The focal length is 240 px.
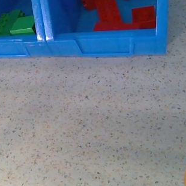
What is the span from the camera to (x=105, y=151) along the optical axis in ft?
0.912

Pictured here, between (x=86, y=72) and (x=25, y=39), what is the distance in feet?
0.325

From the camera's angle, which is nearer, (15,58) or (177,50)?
(177,50)

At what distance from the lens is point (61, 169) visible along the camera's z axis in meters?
0.277

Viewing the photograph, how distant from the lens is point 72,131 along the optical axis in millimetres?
298

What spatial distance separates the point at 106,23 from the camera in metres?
0.339

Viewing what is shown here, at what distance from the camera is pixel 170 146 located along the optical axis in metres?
0.267

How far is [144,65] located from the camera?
1.078 feet

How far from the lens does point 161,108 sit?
292 millimetres

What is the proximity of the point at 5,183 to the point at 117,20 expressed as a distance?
0.271 m

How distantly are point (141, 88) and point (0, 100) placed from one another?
0.208 m

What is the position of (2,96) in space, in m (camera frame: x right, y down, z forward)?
(-0.140, 0.005, 0.351)

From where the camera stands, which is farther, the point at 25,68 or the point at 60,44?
the point at 25,68

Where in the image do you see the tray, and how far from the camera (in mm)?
[111, 46], 305 mm

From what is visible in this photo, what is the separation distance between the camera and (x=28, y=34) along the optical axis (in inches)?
13.19

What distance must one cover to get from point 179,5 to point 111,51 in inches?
5.77

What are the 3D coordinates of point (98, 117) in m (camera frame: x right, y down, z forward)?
(0.006, 0.030, 0.301)

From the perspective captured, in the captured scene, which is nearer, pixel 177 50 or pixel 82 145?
pixel 82 145
